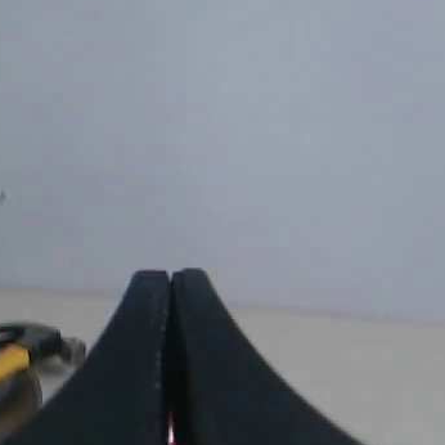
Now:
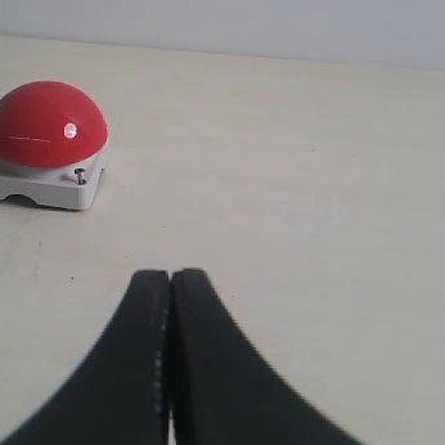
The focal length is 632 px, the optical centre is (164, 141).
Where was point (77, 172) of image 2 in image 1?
out of view
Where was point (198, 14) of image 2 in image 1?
[288, 277]
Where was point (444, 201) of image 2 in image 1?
out of view
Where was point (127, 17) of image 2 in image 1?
[218, 280]
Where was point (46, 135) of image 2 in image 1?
hidden
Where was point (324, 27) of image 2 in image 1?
[420, 289]
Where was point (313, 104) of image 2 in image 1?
[419, 381]
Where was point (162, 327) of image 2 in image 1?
on the gripper
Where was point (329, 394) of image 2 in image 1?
out of view
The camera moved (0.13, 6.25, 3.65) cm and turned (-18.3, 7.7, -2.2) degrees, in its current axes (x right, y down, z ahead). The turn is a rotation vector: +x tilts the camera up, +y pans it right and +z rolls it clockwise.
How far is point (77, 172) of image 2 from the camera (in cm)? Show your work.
Same point in image 1: out of view, so can't triangulate
Depth: about 45.8 cm
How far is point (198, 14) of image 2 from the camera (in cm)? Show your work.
Same point in image 1: (288, 277)
Lens distortion: small
Without the rotation = (288, 277) rotated by (18.3, -7.7, 2.2) degrees = (198, 75)
Disparity in y = 75 - 14 = 61 px
Pixels from centre = 75 - 141 = -66 px
Depth = (focal length * move down - pixels from centre * move ahead) / disparity = (632 * 6.25 - (-66) * 3.65) / 61 = (3950 - (-240.9)) / 61 = 4190.9 / 61 = 68.7 cm
